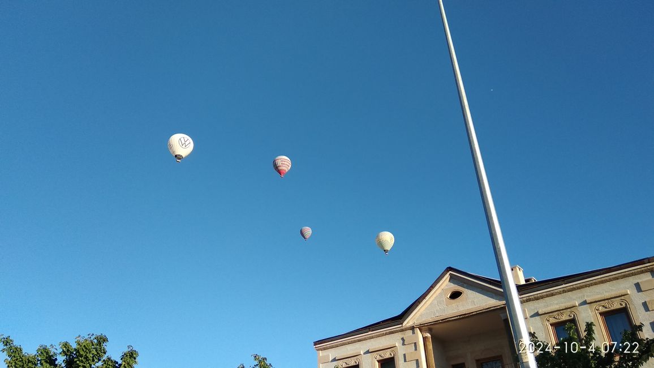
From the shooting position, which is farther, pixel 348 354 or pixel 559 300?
pixel 348 354

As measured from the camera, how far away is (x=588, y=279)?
20078 mm

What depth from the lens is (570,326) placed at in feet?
48.1

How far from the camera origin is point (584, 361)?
1377 centimetres

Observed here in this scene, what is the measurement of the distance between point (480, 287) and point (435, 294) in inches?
86.7

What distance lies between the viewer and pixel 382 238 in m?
29.9

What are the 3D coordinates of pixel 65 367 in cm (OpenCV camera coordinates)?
(-1059, 741, 2050)

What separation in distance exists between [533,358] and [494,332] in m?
15.3

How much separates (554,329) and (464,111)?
11.7 m

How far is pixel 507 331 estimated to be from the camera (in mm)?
21406

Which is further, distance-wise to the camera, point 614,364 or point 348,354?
point 348,354

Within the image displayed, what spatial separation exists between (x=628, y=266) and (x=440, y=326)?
26.8 ft

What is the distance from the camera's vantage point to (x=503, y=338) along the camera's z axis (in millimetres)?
22828

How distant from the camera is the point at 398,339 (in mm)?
23750

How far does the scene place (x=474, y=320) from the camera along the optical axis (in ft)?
74.7

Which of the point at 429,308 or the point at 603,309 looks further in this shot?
the point at 429,308

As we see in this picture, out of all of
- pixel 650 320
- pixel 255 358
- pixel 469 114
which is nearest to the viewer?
pixel 469 114

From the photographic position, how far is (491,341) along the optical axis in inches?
912

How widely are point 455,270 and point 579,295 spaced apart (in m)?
5.61

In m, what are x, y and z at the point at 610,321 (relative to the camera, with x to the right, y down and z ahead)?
(10.77, 5.22, 19.27)

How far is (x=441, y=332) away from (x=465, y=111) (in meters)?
14.0

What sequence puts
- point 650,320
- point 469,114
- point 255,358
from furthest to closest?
point 255,358 > point 650,320 > point 469,114

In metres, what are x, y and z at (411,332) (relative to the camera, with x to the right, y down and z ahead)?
(3.91, 6.89, 23.58)
